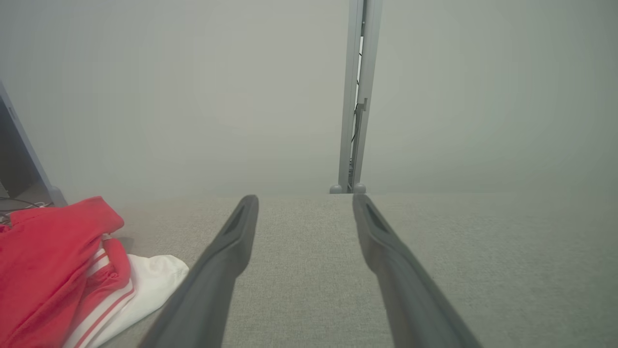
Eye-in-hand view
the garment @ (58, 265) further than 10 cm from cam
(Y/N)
Y
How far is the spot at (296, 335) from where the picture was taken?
21.0 cm
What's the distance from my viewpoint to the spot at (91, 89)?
59.9 cm
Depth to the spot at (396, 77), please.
60.6 cm
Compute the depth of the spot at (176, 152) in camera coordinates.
68.4 cm
